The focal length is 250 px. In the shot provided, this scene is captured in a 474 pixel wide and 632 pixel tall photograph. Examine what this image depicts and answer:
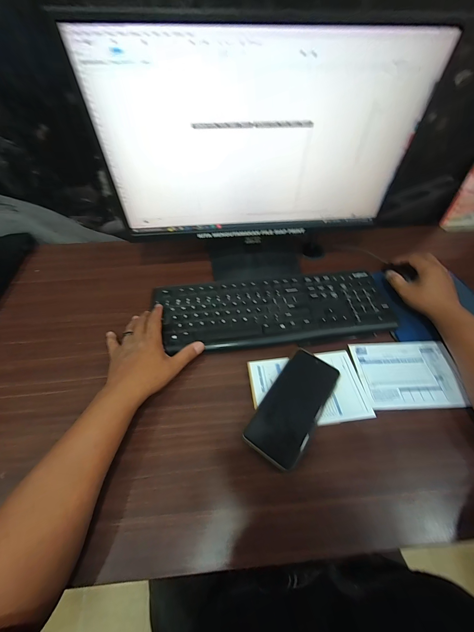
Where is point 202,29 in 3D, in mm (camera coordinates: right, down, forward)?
(-40, -334, 293)

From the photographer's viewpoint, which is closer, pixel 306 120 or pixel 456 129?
pixel 306 120

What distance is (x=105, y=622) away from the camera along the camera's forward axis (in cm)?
74.8

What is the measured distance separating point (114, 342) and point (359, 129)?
0.521 m

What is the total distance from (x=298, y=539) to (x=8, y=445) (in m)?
0.389

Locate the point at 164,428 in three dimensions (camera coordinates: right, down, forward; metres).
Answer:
(-0.103, 0.158, 0.354)

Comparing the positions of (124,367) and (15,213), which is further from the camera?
(15,213)

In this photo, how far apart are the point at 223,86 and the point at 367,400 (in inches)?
18.92

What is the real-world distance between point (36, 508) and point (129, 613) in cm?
90.8

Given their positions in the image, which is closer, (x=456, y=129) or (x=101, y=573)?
(x=101, y=573)

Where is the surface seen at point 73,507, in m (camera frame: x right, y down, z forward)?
(-0.168, 0.197, 0.257)

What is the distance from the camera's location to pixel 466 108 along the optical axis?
0.490m

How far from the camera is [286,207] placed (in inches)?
18.55

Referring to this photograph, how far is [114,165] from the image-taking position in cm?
38.8

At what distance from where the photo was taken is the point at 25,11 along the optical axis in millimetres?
351

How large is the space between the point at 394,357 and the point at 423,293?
12.5 centimetres

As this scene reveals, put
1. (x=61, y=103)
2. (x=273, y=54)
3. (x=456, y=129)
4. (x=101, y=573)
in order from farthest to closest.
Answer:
(x=456, y=129), (x=61, y=103), (x=273, y=54), (x=101, y=573)

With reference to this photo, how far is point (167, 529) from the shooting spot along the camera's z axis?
28.8 cm

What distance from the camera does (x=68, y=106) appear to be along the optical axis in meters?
0.431

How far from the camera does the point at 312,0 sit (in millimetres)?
367

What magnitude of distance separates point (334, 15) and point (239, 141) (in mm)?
239

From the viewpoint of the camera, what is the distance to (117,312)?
49.9 centimetres

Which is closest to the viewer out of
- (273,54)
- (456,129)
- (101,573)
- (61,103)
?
(101,573)
